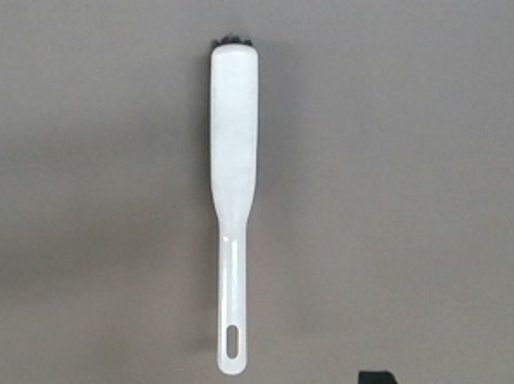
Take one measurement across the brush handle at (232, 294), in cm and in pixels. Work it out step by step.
Real size ≈ 12.1 cm
Edge pixels: (232, 232), (232, 374)
Size in pixels = 374 - 232 = 142 px
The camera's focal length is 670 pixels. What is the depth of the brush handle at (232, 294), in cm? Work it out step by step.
Depth = focal length × real size / size in pixels = 670 × 12.1 / 142 = 57.1 cm
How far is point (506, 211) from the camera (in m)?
0.623
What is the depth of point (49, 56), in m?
0.594
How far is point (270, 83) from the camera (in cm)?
59.7
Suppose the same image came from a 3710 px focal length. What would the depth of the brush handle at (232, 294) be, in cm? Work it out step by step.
Depth = focal length × real size / size in pixels = 3710 × 12.1 / 142 = 316.1 cm
